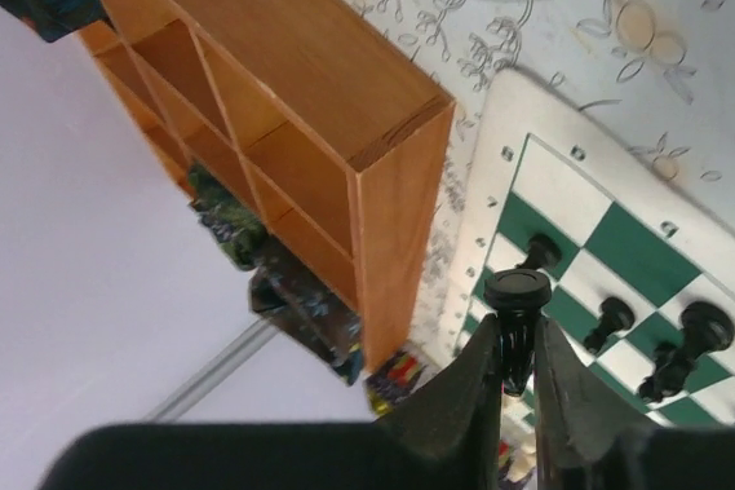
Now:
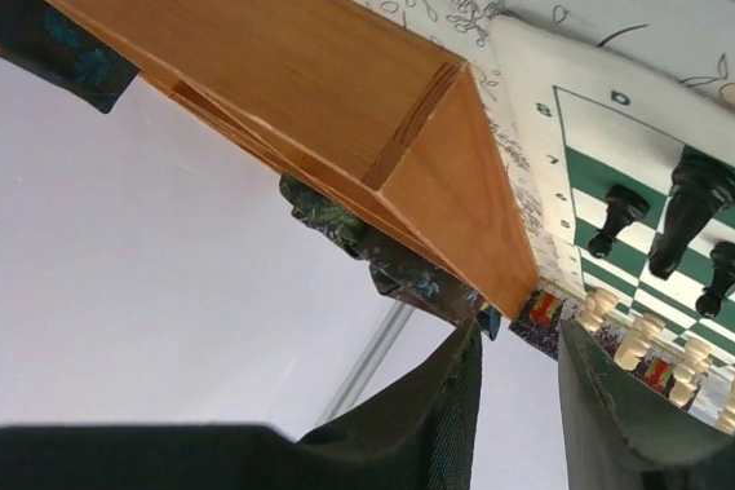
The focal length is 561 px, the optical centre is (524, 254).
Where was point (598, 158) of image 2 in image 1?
[535, 205]
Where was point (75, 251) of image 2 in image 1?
out of view
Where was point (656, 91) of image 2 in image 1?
[609, 152]
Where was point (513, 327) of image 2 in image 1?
[370, 381]
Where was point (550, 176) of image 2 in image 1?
[481, 219]
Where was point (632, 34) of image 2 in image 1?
[607, 106]
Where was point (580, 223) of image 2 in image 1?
[486, 272]
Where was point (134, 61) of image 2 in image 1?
[118, 7]
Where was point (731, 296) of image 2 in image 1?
[601, 357]
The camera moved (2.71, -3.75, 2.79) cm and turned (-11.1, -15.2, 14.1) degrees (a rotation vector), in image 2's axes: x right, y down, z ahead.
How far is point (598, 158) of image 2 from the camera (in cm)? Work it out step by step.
Same point in image 1: (535, 205)
Lens distortion: small
Corrected for the turn = (535, 205) rotated by (11.1, 15.2, -14.1) degrees = (663, 68)
Shift in y = 68 - 158 = -90 px
Pixels from centre = 68 - 254 = -186 px
Depth = (focal length · move down - pixels from centre · move ahead) / shift = (561 · (-3.75) - (-186) · 2.79) / (-90) = (-2103.75 - (-518.94)) / (-90) = -1584.81 / (-90) = 17.6 cm
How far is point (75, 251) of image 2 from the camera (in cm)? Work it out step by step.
Same point in image 1: out of view, so can't triangulate
Estimated depth ≈ 37.9 cm
